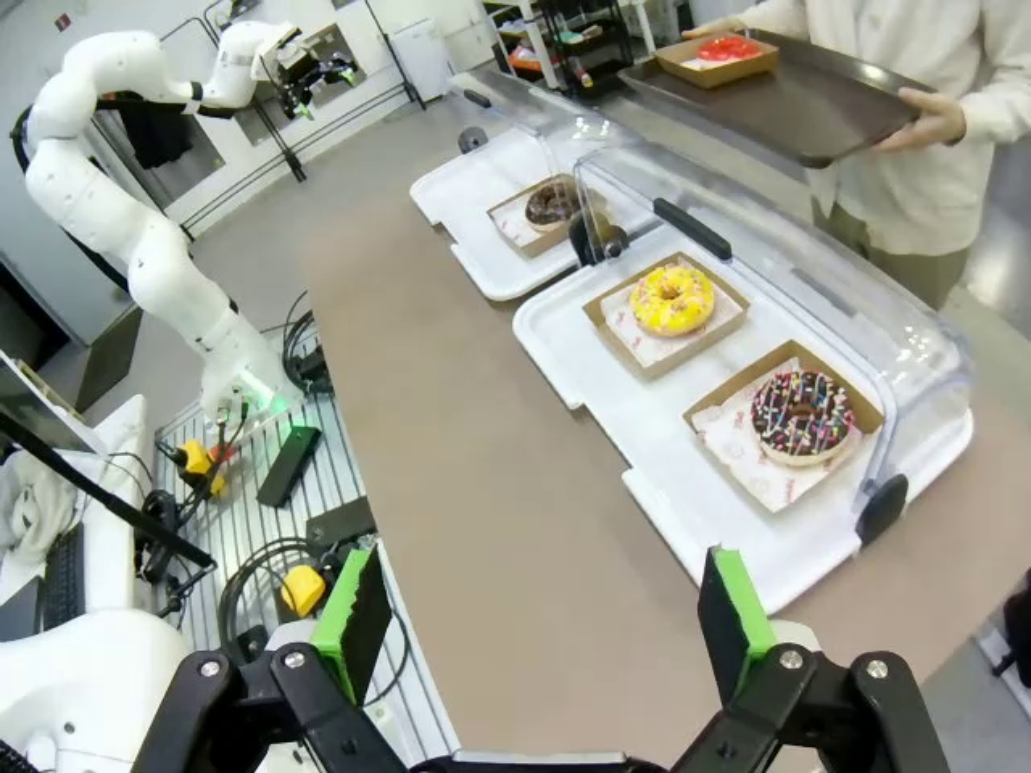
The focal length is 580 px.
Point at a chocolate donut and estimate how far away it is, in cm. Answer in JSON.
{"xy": [803, 417], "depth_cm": 47.0}
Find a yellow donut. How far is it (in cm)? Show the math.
Location: (670, 301)
Edges: (630, 301), (714, 301)
Size in pixels = 714 - 630 = 84 px
Actual size ≈ 9.4 cm
Distance from the camera = focal length × actual size / size in pixels = 580 × 9.4 / 84 = 64.9 cm
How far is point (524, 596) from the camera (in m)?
0.506
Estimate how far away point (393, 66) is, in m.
3.743
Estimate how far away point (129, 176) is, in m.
3.216
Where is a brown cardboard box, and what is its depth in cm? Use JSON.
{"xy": [592, 306], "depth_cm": 65.8}
